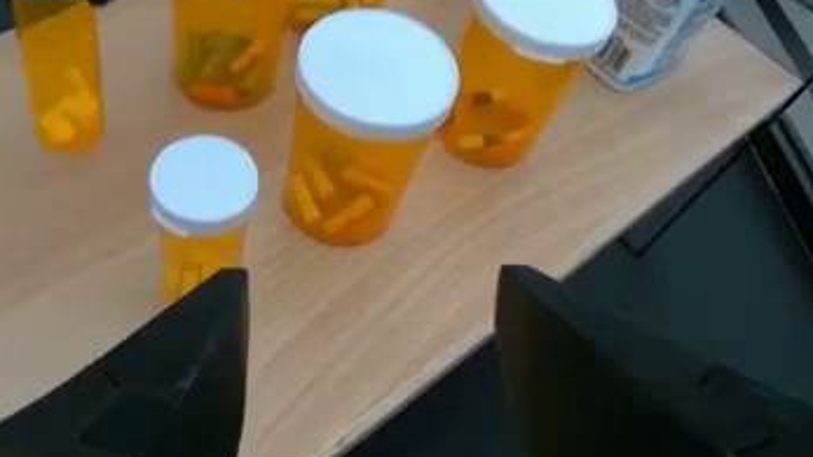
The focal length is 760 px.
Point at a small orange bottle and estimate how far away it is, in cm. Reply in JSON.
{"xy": [202, 209], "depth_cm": 18.2}
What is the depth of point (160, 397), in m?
0.067
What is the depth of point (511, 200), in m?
0.271
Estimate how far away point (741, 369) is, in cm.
40.3
